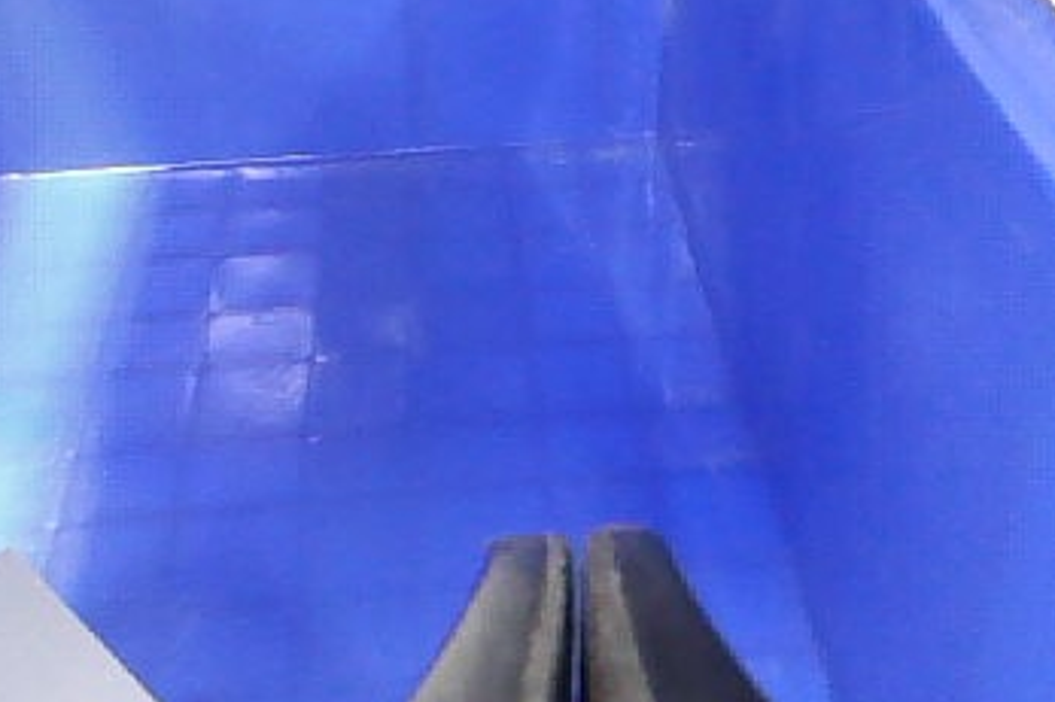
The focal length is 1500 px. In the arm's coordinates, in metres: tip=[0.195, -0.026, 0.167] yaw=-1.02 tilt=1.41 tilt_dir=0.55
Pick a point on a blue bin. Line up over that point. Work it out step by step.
Blue bin: at (931, 287)
Spot straight below the gripper: below the picture
Error right in the picture ≈ 0.064 m
Error up in the picture ≈ 0.135 m
Picture right, in the arm's axes = (cos(yaw), sin(yaw)) = (cos(-1.02), sin(-1.02)) = (0.523, -0.852)
Picture up, in the arm's axes = (-sin(yaw), cos(yaw)) = (0.852, 0.523)
Move = error right × picture right + error up × picture up = 0.064 × (0.523, -0.852) + 0.135 × (0.852, 0.523) = (0.148, 0.016) m
Goal = tip + move = (0.195, -0.026) + (0.148, 0.016) = (0.343, -0.010) m
Length of the move = √(0.148² + 0.016²) = 0.149 m
Lined up to begin with (within 0.02 m)? 0.149 ≥ 0.02, so no
